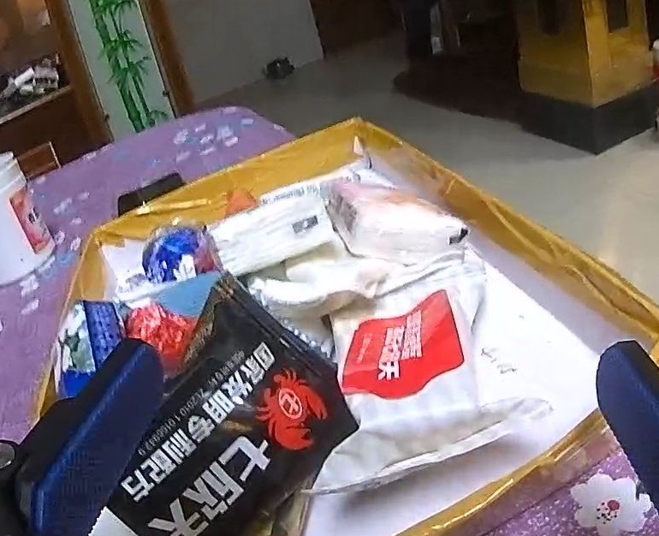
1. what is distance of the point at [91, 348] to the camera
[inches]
8.0 in
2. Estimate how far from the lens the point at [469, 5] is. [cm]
313.7 cm
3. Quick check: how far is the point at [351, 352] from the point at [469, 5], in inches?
140.5 in
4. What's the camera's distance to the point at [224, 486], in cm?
14.9 cm
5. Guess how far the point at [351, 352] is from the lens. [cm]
18.7 cm
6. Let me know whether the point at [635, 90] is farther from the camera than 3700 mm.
no
